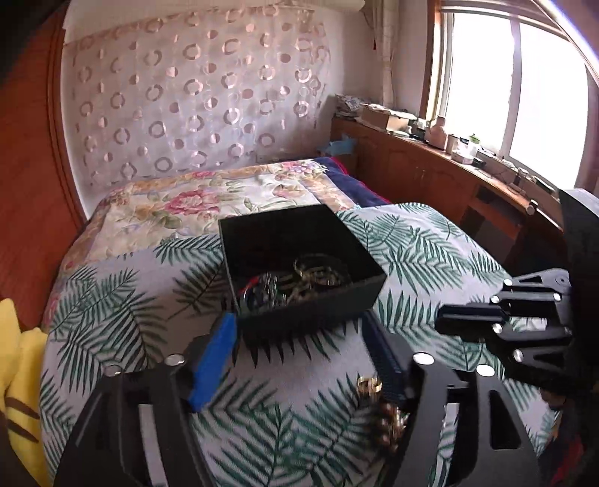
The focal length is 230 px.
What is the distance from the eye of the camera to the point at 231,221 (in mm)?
235

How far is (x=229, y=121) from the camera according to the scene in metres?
1.631

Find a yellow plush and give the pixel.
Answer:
(15, 371)

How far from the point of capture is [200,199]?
3.229ft

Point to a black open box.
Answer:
[300, 296]

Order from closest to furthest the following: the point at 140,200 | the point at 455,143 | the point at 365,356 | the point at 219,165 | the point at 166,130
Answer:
1. the point at 365,356
2. the point at 140,200
3. the point at 455,143
4. the point at 166,130
5. the point at 219,165

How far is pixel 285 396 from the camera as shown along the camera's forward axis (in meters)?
0.156

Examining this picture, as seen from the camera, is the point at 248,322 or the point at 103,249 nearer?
the point at 248,322

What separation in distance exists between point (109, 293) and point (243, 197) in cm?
85.7

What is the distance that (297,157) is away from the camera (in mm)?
2041

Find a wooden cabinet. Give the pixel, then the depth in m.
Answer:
(431, 176), 1.210 m

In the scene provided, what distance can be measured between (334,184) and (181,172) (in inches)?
53.92

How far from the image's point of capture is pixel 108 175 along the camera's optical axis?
1382 mm

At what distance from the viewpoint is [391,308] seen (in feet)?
0.743

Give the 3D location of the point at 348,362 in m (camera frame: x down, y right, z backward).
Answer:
(0.092, 0.043, -0.181)

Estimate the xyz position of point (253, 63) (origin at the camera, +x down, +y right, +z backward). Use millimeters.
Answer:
(-1550, -370, -1357)

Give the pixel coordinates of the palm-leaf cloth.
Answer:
(131, 300)

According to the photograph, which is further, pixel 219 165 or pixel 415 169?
pixel 219 165

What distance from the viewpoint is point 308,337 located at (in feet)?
0.651

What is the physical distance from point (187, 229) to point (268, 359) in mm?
733

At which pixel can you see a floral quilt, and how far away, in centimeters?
(210,199), 98.5 centimeters

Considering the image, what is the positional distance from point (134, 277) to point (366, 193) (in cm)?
106.7
